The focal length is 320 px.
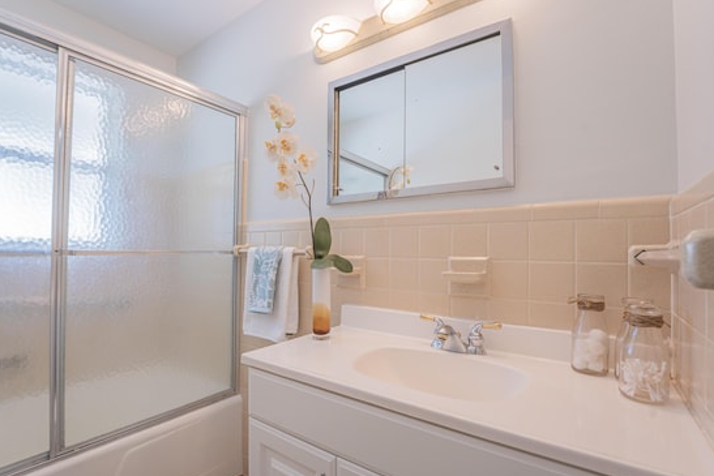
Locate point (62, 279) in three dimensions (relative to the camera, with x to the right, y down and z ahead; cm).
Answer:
(-103, 15, 107)

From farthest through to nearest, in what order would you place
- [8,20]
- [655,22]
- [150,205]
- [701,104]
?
1. [150,205]
2. [8,20]
3. [655,22]
4. [701,104]

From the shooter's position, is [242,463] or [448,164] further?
[242,463]

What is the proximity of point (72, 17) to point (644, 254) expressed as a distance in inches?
103

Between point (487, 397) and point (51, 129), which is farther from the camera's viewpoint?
point (51, 129)

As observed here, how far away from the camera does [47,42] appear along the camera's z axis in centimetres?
105

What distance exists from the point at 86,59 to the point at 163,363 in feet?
4.09

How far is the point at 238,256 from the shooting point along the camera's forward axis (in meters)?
1.64

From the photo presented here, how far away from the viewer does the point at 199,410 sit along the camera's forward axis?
141 centimetres

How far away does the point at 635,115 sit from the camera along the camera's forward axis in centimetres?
81

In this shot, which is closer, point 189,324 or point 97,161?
point 97,161

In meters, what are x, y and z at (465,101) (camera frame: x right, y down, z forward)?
(0.34, -0.44, 1.03)

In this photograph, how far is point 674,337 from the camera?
74 centimetres

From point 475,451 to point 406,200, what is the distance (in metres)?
0.78

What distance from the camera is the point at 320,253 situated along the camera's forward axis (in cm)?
111

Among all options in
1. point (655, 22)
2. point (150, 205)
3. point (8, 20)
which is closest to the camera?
point (655, 22)

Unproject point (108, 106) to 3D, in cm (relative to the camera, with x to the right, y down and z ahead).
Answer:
(-97, -51, 121)

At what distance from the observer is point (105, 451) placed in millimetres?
1099

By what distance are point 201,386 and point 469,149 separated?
5.07 feet

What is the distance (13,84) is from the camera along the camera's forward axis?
0.99m

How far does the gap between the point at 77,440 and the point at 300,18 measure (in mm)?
1897

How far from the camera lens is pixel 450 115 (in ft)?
3.46

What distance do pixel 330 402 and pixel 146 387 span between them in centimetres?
107
